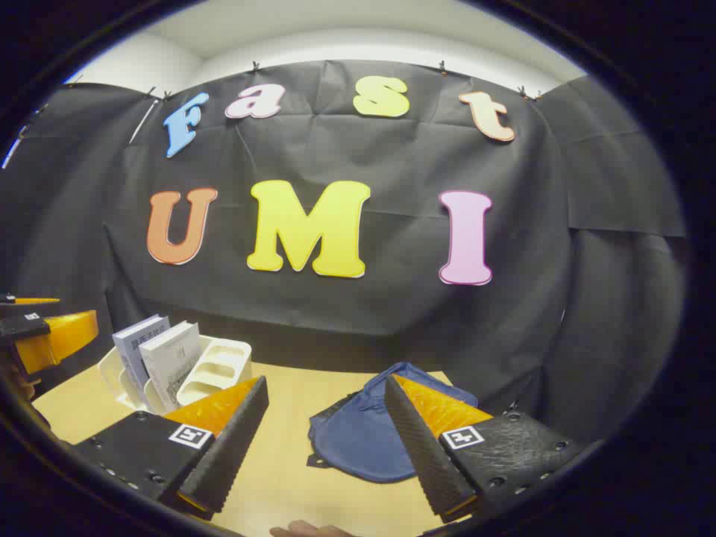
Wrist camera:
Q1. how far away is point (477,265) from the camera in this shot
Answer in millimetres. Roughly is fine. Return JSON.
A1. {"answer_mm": 644}

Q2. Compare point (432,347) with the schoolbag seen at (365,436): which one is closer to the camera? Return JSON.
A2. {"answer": "schoolbag seen at (365,436)"}

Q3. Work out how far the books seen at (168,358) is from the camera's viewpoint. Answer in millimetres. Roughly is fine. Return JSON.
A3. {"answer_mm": 306}

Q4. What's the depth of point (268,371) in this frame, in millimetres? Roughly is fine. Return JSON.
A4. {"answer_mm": 634}

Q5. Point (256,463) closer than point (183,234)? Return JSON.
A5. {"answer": true}

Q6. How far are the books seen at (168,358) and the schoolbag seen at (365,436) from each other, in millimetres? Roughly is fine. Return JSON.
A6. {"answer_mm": 424}

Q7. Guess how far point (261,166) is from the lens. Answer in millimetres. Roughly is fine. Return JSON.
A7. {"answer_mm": 683}

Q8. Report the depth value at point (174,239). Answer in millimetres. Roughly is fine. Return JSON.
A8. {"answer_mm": 645}

